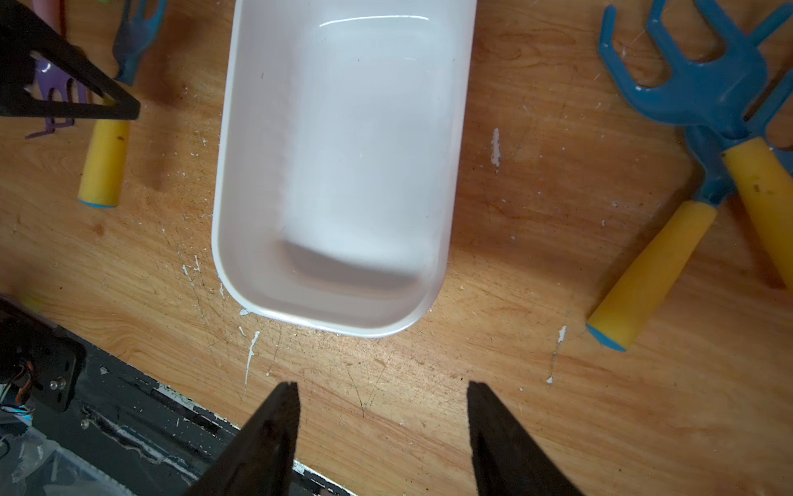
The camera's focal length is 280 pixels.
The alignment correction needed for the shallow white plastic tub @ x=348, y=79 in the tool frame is 3.7 centimeters to the left and 9.8 centimeters up.
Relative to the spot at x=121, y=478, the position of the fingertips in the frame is higher.
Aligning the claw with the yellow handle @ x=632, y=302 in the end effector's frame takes 15.9 centimeters to the right and 2.6 centimeters down.
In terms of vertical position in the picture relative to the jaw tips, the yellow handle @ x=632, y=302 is further up.
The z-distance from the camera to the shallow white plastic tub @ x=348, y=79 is 24.4 centimeters.
